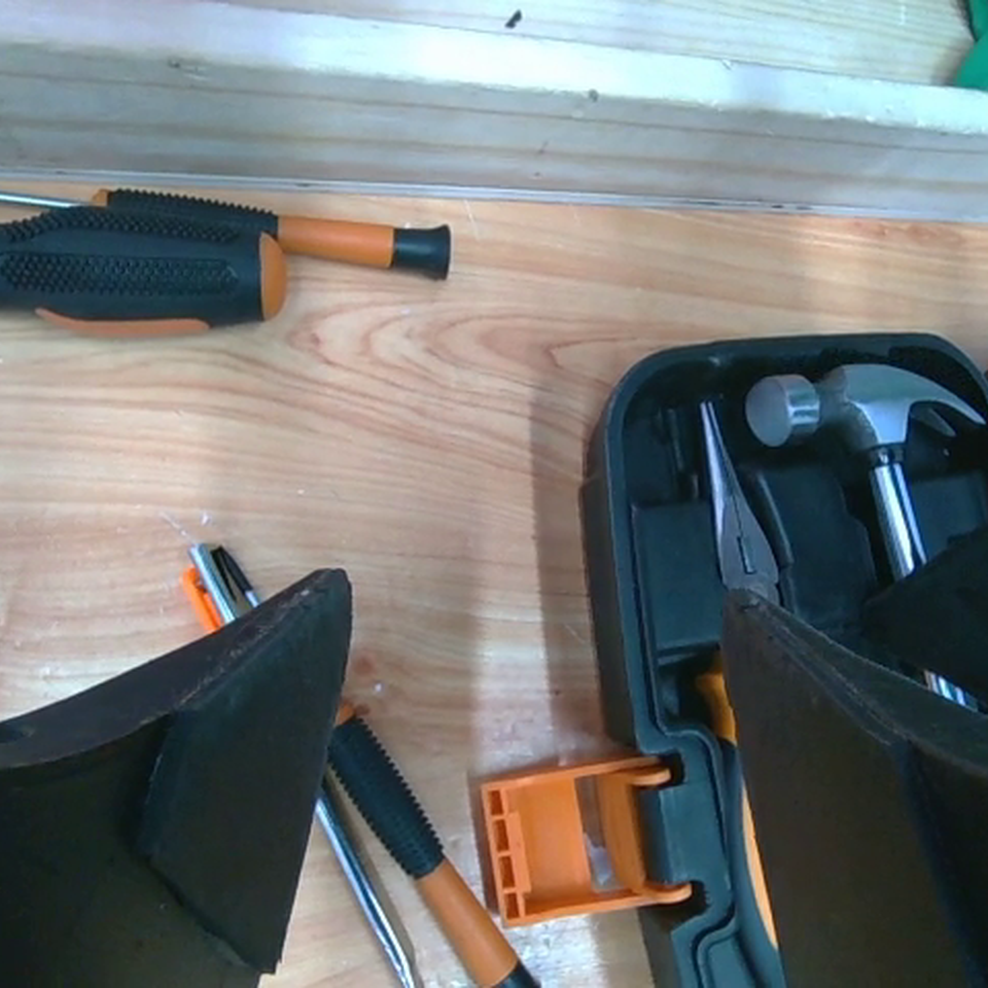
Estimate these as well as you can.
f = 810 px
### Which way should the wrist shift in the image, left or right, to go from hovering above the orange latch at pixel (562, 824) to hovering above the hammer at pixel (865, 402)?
right

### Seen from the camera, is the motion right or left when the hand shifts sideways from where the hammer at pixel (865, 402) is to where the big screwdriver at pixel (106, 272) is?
left

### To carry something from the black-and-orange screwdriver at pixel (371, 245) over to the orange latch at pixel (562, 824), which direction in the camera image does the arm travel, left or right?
right

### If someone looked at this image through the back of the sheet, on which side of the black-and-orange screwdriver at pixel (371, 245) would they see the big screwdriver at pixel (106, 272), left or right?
right

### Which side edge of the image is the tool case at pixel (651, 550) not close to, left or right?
left

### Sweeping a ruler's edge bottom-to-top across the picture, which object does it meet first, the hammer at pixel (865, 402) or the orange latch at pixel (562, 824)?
the orange latch

